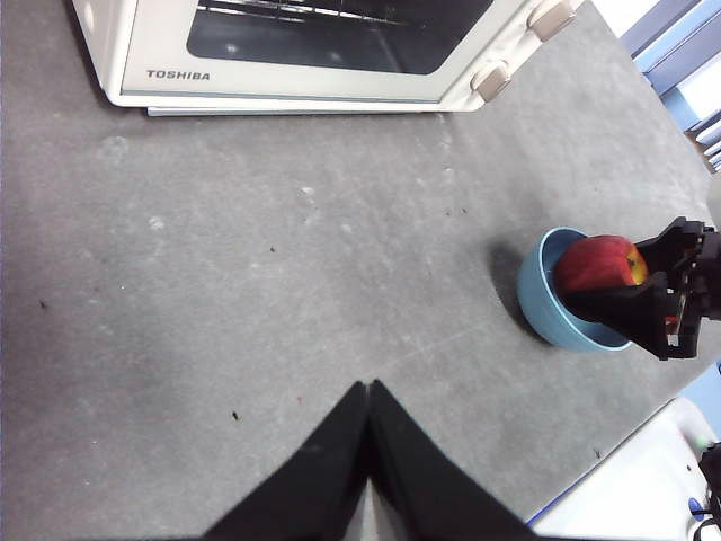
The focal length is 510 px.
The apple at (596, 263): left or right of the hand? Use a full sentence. From the hand's current position, the apple at (596, 263) is to the right.
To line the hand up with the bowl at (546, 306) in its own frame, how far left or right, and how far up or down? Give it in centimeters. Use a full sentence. Aligning the claw with the bowl at (546, 306) in the end effector's frame takes 14.7 cm right and 10.6 cm down.
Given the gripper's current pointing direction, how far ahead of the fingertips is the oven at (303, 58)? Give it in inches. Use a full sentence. In the gripper's forward direction, the gap from the tips to the oven at (303, 58) measures 11.7 in.
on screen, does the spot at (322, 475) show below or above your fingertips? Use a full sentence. In the camera image, the spot at (322, 475) is below the fingertips.
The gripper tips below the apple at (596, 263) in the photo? Yes.
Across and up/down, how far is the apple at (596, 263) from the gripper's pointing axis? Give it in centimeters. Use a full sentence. The in-plane displacement from the gripper axis to the apple at (596, 263) amounts to 19.3 cm right and 7.6 cm down.
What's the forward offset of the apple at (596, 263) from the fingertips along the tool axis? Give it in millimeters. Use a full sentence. In the pointing direction, the distance still to close between the jaws and the apple at (596, 263) is 310 mm.
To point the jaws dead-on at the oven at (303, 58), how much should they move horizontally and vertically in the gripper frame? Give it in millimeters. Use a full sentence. To line the gripper up with the oven at (303, 58) in its own frame, it should move 49 mm left and 86 mm up.
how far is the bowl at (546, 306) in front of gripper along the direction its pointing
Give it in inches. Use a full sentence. Ignoring sideways offset, the bowl at (546, 306) is ahead of the fingertips along the gripper's axis by 11.3 in.
